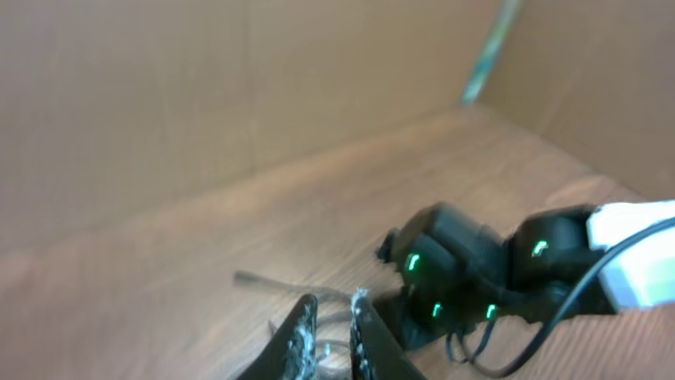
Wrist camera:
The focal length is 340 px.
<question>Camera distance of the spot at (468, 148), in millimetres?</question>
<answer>858 mm</answer>
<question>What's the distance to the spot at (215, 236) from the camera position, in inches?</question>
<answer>22.0 in</answer>
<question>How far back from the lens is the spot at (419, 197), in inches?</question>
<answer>27.5 in</answer>
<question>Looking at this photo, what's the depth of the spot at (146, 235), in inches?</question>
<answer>21.3 in</answer>
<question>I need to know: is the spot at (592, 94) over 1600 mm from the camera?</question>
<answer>no</answer>
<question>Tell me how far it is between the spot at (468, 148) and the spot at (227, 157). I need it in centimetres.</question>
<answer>58.1 cm</answer>
